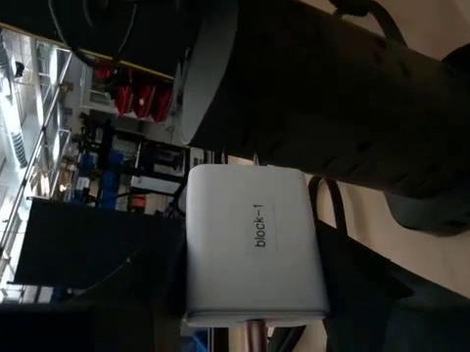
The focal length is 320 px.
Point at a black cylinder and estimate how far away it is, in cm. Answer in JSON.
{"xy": [311, 96], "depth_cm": 12.0}
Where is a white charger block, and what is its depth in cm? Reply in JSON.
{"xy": [255, 275], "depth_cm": 8.2}
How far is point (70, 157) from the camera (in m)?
4.56
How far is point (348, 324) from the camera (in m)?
0.07
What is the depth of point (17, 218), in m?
4.52
